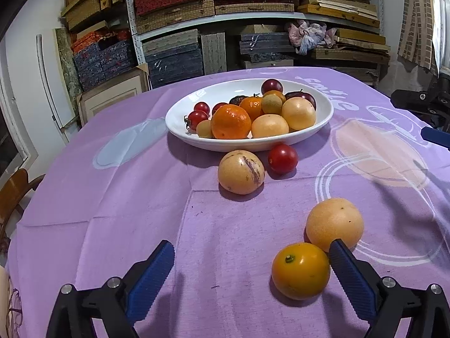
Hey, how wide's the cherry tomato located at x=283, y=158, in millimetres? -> Something like 31 millimetres.
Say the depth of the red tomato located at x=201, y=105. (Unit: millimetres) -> The depth is 288 millimetres.
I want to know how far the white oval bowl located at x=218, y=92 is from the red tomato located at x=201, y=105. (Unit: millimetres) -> Around 86 millimetres, point to point.
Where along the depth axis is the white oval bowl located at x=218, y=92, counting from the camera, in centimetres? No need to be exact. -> Roughly 35 centimetres from the viewpoint.
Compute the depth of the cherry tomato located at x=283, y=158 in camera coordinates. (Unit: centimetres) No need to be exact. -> Maybe 19 centimetres.
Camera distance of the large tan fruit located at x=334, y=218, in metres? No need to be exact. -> Approximately 0.13 metres.
